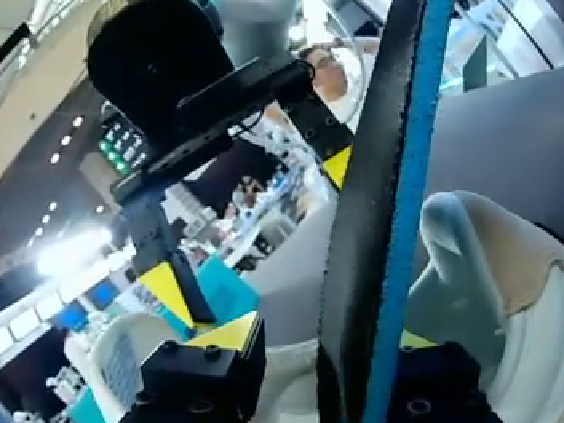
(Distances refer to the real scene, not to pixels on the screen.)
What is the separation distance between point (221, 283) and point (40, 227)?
6814 millimetres

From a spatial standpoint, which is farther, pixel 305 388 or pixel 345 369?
pixel 305 388

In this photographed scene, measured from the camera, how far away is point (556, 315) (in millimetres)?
61

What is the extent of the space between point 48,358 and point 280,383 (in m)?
6.647

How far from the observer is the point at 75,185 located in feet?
20.238

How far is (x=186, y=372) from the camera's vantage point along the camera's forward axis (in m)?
0.073

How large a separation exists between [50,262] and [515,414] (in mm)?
7131

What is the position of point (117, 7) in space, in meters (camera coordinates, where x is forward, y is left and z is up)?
(0.123, 0.079, 0.092)

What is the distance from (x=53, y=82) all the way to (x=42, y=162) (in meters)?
1.651

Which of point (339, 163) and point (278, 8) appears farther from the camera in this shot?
point (278, 8)

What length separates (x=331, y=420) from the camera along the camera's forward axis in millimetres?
75

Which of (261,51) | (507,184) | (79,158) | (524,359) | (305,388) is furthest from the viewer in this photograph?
(79,158)

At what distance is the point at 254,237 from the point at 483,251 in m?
2.316

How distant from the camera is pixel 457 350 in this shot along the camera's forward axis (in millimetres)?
79

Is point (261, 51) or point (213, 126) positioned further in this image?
point (261, 51)

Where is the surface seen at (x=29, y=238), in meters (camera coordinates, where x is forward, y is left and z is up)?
(5.338, 5.034, -0.638)

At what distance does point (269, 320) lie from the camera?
55.4 cm

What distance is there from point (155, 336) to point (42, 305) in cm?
684.2

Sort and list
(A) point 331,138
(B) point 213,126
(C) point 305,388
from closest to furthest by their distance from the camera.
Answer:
(C) point 305,388
(A) point 331,138
(B) point 213,126

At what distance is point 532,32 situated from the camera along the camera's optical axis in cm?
122.0

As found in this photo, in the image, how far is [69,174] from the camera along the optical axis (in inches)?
240.30

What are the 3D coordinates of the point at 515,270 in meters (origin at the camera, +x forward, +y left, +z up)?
(0.070, -0.058, -0.016)

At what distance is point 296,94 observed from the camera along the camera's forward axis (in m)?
0.173
